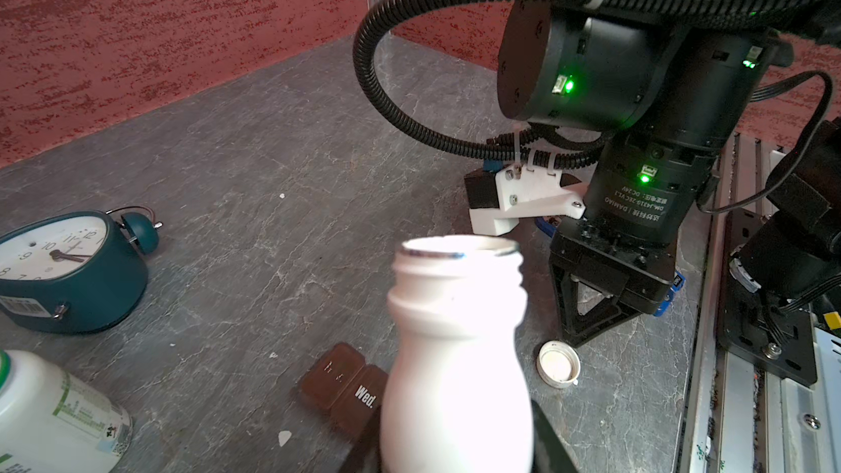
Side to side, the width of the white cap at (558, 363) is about 4 centimeters.
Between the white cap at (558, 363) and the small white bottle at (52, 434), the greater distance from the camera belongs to the white cap.
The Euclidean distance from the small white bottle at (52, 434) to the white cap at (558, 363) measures 31 centimeters.
